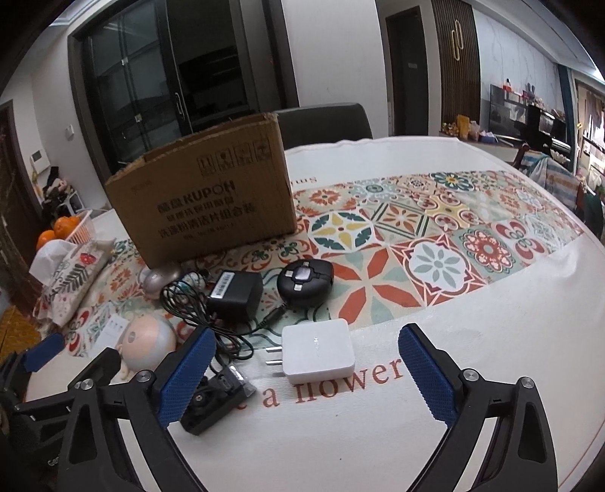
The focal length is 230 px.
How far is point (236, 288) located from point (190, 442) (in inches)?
5.99

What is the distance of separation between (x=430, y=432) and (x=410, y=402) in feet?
0.103

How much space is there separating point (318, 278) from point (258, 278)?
6.1 centimetres

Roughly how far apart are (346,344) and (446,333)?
0.320ft

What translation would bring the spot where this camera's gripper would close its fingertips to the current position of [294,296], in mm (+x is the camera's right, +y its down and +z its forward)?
(-12, -4, 81)

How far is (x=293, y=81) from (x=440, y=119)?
1927 millimetres

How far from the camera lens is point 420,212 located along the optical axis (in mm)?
315

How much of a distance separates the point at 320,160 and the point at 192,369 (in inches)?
21.16

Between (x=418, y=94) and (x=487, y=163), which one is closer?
(x=487, y=163)

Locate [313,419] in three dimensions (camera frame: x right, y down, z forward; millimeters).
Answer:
(6, 118, 145)

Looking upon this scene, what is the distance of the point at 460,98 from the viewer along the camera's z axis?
1769mm

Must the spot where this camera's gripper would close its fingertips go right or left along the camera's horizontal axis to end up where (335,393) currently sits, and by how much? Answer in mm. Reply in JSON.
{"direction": "right", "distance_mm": 22}

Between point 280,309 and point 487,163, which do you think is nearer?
point 280,309

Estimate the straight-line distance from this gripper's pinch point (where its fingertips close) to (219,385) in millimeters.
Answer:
91

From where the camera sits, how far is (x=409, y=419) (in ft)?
0.430

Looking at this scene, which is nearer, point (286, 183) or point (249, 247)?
point (286, 183)

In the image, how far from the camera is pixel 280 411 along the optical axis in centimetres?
15.2

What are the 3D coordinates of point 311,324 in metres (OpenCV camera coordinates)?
(0.004, 0.051, 0.183)

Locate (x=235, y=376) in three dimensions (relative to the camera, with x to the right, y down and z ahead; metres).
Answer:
(-0.054, 0.088, 0.157)

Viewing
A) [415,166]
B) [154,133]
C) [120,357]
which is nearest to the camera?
[120,357]

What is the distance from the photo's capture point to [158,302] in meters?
0.253

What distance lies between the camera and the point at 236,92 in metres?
2.556

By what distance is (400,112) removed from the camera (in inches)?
111.21

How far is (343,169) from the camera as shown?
1.525 feet

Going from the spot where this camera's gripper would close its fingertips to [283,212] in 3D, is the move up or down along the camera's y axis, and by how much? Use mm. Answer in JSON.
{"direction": "up", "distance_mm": 97}

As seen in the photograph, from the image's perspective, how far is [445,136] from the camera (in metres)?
1.984

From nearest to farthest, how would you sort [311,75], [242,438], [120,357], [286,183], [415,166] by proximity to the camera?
1. [120,357]
2. [242,438]
3. [286,183]
4. [415,166]
5. [311,75]
